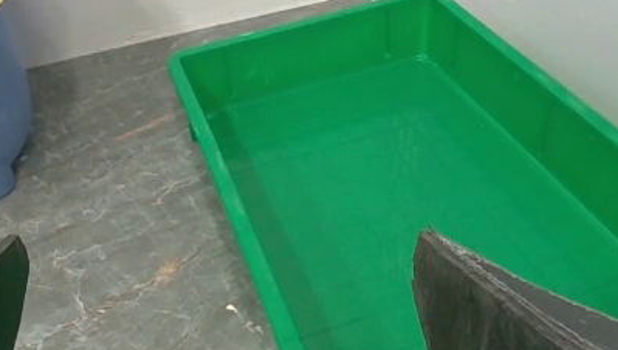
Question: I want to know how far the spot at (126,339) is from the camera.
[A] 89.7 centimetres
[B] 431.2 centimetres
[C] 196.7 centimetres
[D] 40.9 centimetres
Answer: [D] 40.9 centimetres

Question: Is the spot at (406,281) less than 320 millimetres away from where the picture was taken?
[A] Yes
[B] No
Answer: [B] No

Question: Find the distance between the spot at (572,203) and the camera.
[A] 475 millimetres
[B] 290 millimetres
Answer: [A] 475 millimetres

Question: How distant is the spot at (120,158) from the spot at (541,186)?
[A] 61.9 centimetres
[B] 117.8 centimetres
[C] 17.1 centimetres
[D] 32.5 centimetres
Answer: [D] 32.5 centimetres

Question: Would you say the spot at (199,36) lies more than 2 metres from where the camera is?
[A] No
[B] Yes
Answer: [A] No

